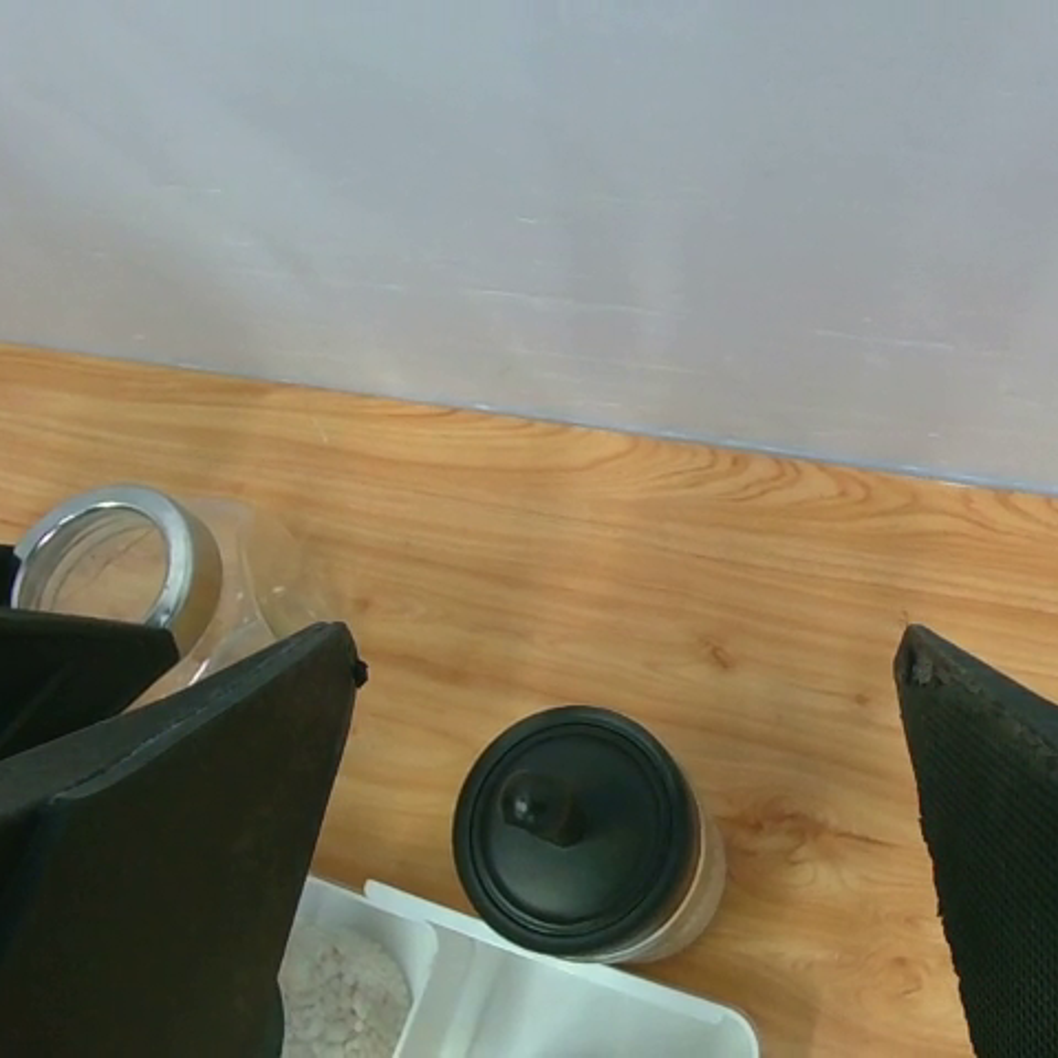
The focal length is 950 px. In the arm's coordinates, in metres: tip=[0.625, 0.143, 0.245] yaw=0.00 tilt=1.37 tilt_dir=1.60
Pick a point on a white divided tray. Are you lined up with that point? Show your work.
White divided tray: pixel (508, 1003)
Where the gripper would land if it went straight down: (685, 797)
Gap right in the image ≈ -0.074 m
Gap up in the image ≈ -0.042 m
Image right, in the arm's axes = (cos(yaw), sin(yaw)) = (cos(0.00), sin(0.00)) = (1.000, 0.000)
Image up, in the arm's axes = (-sin(yaw), cos(yaw)) = (0.000, 1.000)
Move = gap right × image right + gap up × image up = -0.074 × (1.000, 0.000) + (-0.042) × (0.000, 1.000) = (-0.074, -0.042) m
New position = tip + move = (0.625, 0.143) + (-0.074, -0.042) = (0.551, 0.101) m
Length of the move = √((-0.074)² + (-0.042)²) = 0.085 m
Lined up (within 0.02 m)? 0.085 ≥ 0.02, so no
